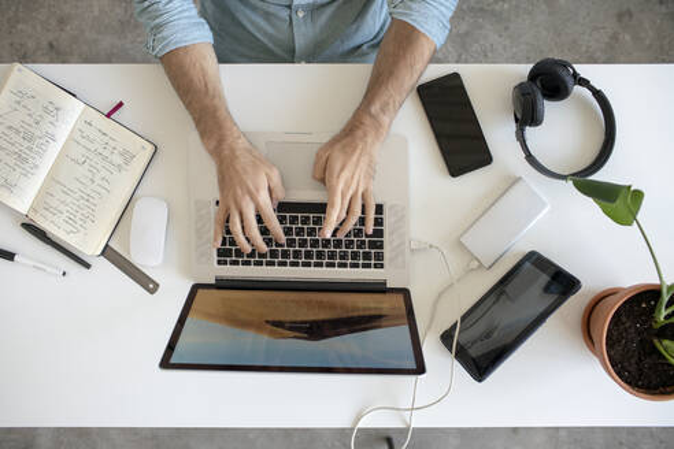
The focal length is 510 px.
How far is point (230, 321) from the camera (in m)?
0.76
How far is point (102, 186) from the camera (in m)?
0.86
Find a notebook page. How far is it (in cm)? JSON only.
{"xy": [91, 182], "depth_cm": 85.9}
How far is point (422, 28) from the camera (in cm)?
86.6
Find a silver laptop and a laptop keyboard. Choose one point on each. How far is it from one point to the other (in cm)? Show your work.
Silver laptop: pixel (306, 221), depth: about 82.3 cm
Laptop keyboard: pixel (308, 242), depth: about 81.7 cm
Offset in the image plane: about 3.6 cm
Depth offset = 82.3 - 81.7 = 0.6 cm
Total distance = sqrt(offset in the image plane^2 + depth offset^2) = sqrt(3.6^2 + 0.6^2) = 3.6 cm
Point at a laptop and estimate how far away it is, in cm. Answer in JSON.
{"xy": [300, 275], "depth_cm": 81.2}
